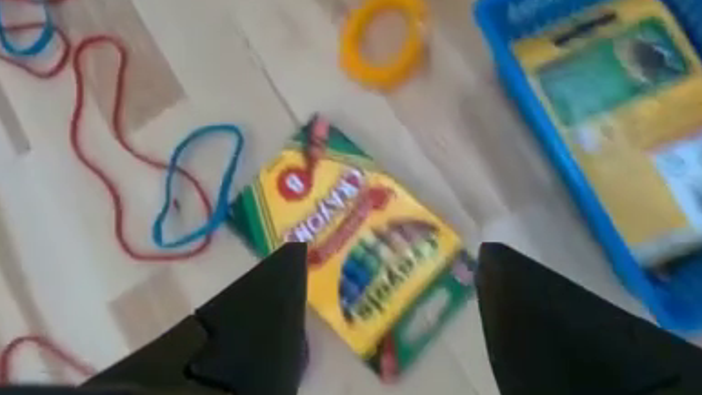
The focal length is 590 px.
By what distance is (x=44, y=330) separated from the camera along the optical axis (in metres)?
0.305

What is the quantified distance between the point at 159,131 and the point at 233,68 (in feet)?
0.176

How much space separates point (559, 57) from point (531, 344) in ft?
0.726

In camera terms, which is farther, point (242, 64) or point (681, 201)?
point (242, 64)

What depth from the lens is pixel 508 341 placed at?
0.091 m

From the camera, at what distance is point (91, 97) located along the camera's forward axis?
1.074 ft

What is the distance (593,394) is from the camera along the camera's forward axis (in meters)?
0.068

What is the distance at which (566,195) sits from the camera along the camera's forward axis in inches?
11.25

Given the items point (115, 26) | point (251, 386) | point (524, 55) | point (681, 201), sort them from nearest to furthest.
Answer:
point (251, 386) < point (681, 201) < point (524, 55) < point (115, 26)

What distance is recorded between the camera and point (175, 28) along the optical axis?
1.080 feet

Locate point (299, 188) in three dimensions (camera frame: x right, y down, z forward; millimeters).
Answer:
(-26, -5, 290)

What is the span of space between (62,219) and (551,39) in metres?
0.268

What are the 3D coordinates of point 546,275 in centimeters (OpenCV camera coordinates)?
(2.9, 1.2, 9.0)

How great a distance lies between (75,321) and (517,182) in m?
0.235

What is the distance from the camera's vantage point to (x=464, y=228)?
11.37 inches

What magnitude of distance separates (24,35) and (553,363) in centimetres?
36.2

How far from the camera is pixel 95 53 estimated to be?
332 mm

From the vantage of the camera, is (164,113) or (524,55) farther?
(164,113)

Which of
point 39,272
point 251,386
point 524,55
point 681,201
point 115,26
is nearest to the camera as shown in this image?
point 251,386

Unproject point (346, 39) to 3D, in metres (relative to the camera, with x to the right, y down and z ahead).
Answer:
(-0.003, -0.084, 0.308)

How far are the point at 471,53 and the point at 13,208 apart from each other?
0.860 feet

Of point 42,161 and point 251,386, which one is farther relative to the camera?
point 42,161

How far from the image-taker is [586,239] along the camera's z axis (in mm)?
281
